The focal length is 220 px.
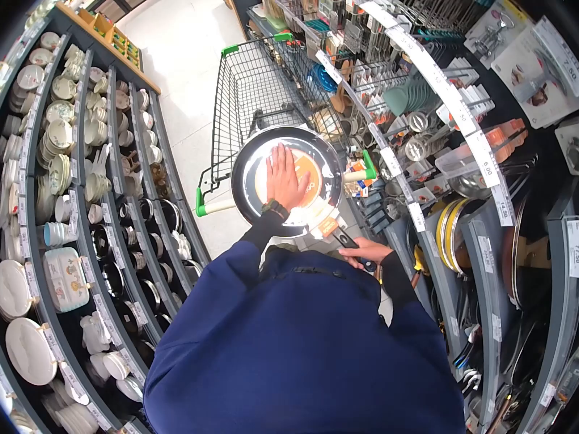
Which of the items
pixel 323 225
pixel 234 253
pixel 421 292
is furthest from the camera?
pixel 421 292

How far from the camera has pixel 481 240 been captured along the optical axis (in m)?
0.384

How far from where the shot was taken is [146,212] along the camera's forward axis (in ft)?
3.967

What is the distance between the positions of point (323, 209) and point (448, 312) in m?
0.665

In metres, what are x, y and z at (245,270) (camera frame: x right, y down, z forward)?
(-0.091, 0.109, 0.445)

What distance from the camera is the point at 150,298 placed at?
2.859ft

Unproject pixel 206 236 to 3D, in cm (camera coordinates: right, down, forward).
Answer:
(-64.3, 14.5, 165.6)

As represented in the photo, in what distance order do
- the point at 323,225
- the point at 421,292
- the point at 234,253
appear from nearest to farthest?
the point at 234,253
the point at 323,225
the point at 421,292

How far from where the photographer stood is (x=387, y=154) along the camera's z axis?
2.284ft

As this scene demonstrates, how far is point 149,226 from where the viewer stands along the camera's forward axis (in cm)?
120.1

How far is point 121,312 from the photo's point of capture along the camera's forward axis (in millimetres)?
765

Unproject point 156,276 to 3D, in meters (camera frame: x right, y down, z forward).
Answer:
(-0.699, 0.306, 0.990)

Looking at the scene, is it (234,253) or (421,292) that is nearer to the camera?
(234,253)

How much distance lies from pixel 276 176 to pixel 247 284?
0.284m

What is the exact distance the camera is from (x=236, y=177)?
57.0 centimetres

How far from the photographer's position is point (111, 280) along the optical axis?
0.781 metres

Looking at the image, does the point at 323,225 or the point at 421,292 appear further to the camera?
the point at 421,292

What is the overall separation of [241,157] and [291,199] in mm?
175

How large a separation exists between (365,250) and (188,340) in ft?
1.375

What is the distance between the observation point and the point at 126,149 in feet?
4.215

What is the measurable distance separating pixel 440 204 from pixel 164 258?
5.152 feet

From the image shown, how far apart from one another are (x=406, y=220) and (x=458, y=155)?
576 millimetres
